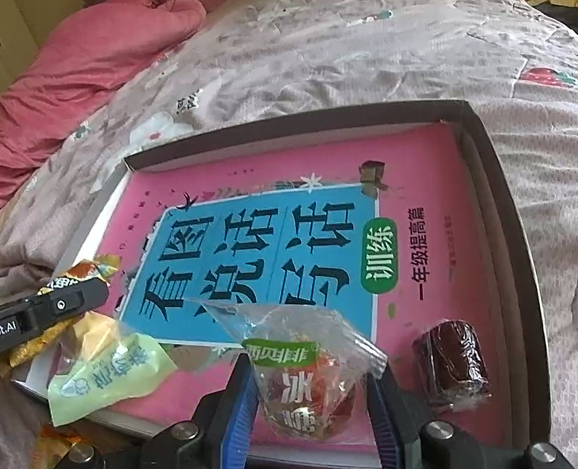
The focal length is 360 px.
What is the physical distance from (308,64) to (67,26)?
0.587 m

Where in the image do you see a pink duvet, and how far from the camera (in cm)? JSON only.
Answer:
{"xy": [87, 42], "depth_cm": 58.4}

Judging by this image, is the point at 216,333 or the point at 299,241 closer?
the point at 216,333

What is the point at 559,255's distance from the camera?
144 mm

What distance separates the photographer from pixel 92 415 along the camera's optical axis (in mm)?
153

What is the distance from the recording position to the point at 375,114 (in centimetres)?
24.4

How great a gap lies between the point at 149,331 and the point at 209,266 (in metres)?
0.057

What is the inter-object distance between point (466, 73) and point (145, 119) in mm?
398

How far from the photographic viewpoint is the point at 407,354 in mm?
147

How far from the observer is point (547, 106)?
0.229 metres

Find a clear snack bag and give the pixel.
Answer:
(307, 371)

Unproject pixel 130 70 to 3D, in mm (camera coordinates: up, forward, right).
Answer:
(396, 716, -377)

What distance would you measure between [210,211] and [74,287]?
114mm

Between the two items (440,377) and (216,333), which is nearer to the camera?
(440,377)

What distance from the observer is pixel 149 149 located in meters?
0.304

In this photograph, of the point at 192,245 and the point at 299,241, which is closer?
the point at 299,241

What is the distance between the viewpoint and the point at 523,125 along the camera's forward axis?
22.4cm

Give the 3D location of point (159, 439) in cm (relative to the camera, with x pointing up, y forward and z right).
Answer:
(-4.8, 7.0, -3.2)

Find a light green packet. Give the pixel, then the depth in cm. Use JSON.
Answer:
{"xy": [105, 371], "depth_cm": 16.5}

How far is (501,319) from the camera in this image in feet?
0.457

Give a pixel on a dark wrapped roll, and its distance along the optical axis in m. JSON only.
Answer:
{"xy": [453, 358], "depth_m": 0.114}
